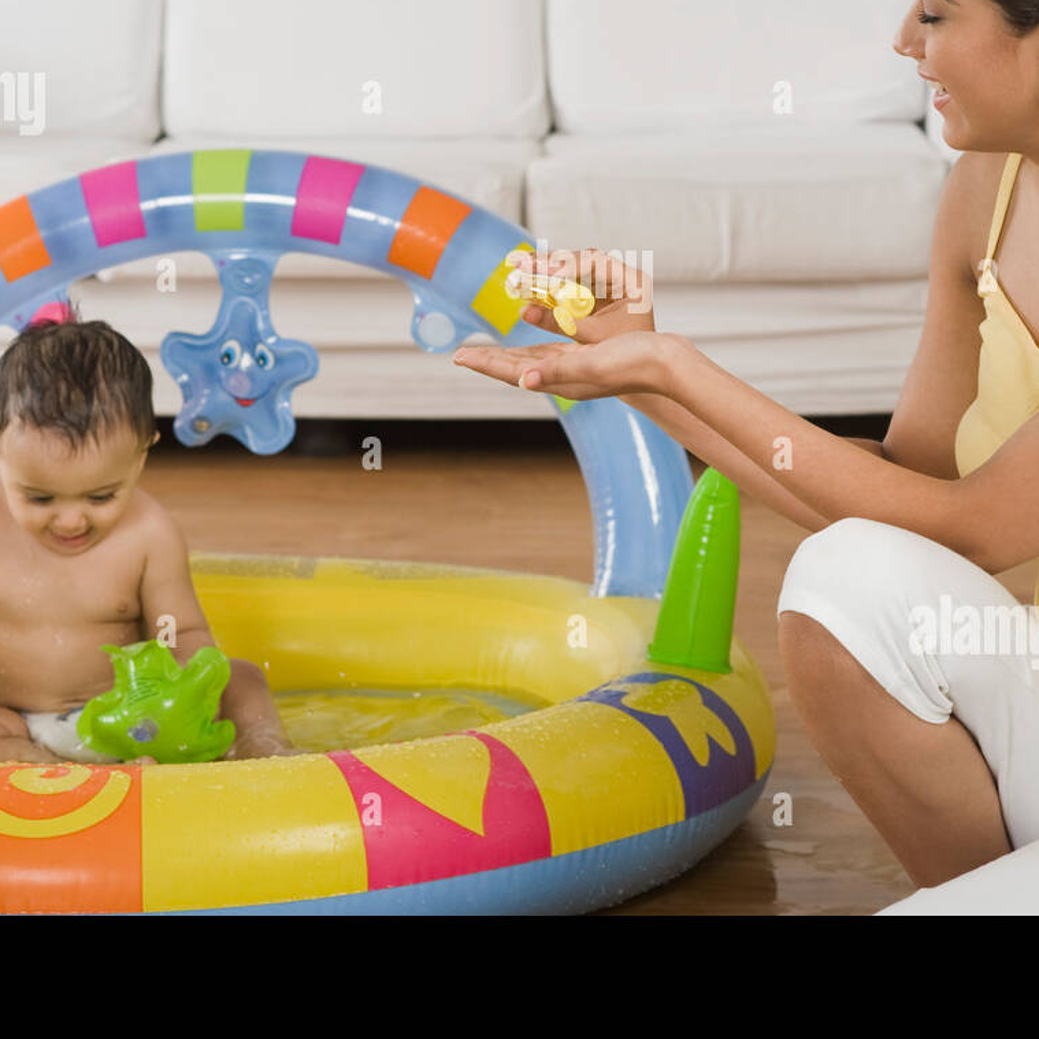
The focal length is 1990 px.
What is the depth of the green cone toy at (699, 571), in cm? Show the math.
Edges: (717, 471), (686, 669)
True size ≈ 17.7 cm
Apparent size = √((717 - 686)² + (669 - 471)²) = 200 px
Depth = focal length · true size / apparent size = 1990 · 17.7 / 200 = 176.1 cm
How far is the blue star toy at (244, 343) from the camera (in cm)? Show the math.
Edges: (255, 251), (255, 454)
True size ≈ 20.3 cm
Apparent size = 454 - 251 = 203 px
Depth = focal length · true size / apparent size = 1990 · 20.3 / 203 = 199.0 cm
